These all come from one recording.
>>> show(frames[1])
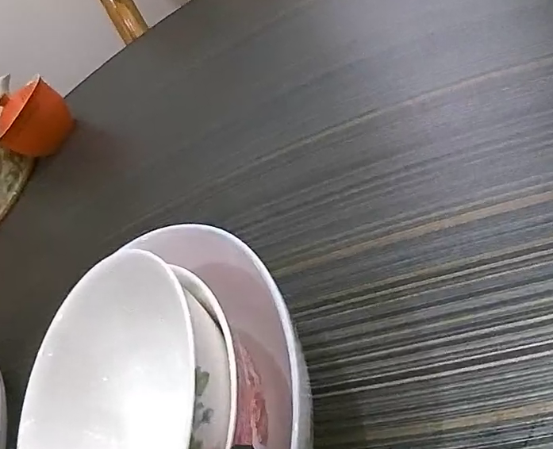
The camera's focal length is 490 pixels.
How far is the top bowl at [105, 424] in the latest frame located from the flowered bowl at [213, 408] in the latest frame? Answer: 7.8 cm
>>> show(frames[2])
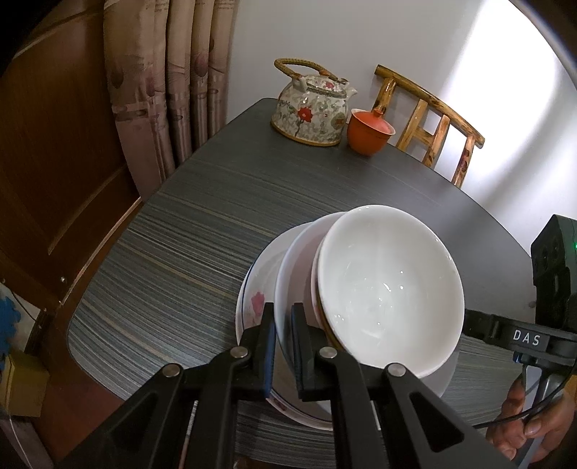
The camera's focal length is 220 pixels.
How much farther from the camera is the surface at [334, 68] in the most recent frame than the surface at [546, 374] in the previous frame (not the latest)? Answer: 35.8 cm
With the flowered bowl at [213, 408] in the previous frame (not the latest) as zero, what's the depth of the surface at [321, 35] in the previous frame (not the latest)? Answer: 19.5 cm
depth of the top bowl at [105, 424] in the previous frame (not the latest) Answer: 16.3 cm
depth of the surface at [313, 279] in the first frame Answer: 20.4 cm
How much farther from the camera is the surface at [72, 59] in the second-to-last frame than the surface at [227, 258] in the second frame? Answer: 59.9 cm
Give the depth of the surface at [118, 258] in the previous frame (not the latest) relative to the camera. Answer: 15.3 cm
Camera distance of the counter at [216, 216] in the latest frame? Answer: 23.0 cm
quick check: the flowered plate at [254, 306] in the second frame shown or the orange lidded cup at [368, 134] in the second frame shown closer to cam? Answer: the flowered plate
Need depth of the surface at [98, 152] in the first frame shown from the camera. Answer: 41.9 cm
